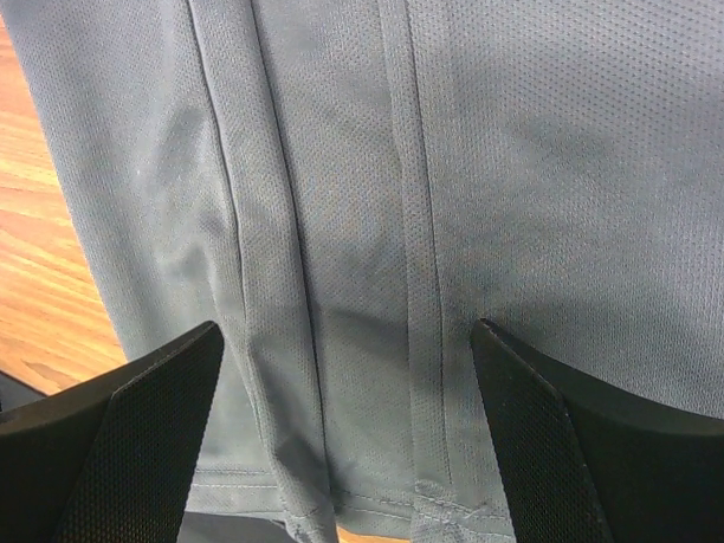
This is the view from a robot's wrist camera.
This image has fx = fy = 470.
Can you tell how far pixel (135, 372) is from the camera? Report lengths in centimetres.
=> About 10.3 centimetres.
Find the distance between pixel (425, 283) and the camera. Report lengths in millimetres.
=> The depth is 146 millimetres.
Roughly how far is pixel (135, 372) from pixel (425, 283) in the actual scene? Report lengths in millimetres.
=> Around 85 millimetres.
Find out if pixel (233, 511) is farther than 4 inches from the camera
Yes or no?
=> yes
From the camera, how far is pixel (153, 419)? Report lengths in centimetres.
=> About 10.2 centimetres.
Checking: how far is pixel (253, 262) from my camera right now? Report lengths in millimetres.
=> Pixel (253, 262) sits about 165 millimetres away.
